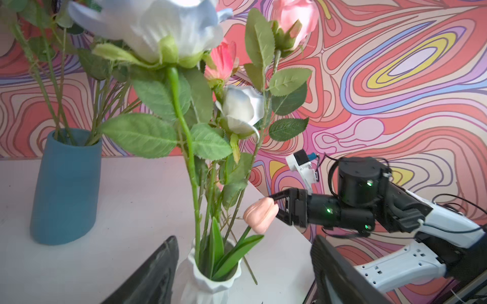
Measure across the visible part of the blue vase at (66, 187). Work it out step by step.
True size ≈ 22.1 cm
Endpoints: (60, 244), (74, 128)
Size in pixels = √((74 − 60)² + (244 − 128)²) = 117 px
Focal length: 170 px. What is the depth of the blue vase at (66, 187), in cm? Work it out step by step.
Depth = focal length × true size / size in pixels = 170 × 22.1 / 117 = 32.1 cm
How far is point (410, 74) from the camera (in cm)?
56.6
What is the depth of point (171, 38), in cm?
10.1
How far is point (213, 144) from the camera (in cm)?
16.7
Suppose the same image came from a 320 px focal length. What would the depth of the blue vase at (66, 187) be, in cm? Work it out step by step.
Depth = focal length × true size / size in pixels = 320 × 22.1 / 117 = 60.4 cm
